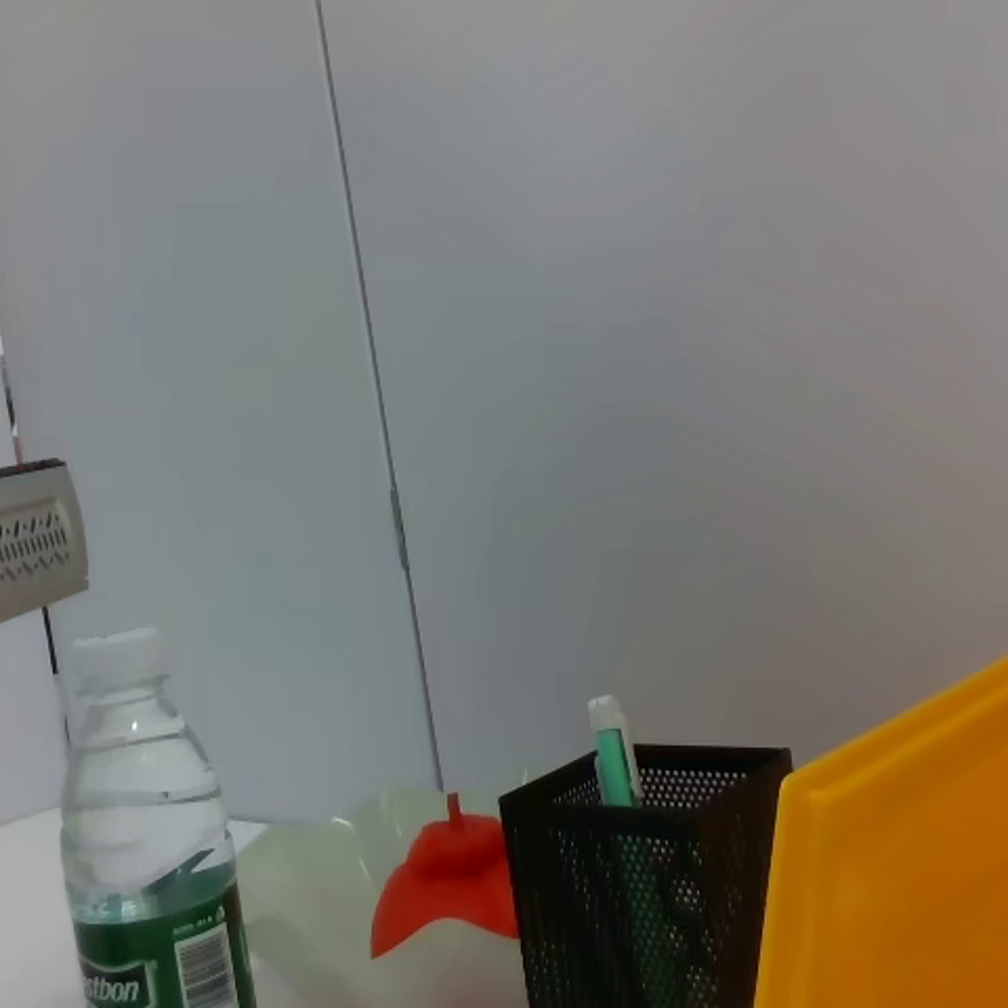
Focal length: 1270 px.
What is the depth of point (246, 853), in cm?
59.4
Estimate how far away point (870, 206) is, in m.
0.53
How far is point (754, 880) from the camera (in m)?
0.40
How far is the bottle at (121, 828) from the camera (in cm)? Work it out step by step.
Actual span ~ 5.9 cm
Opposite edges: (61, 837), (225, 814)
Span in the image = sqrt((225 - 61)**2 + (837 - 814)**2) = 166 px
Depth = focal length * actual span / span in the image = 1270 * 5.9 / 166 = 45.1 cm
